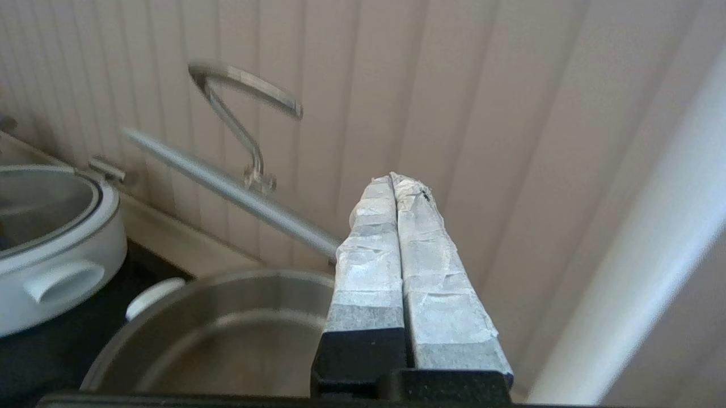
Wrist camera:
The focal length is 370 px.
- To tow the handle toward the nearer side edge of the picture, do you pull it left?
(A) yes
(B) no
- (A) yes
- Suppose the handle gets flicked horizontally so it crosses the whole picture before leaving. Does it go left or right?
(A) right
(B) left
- (A) right
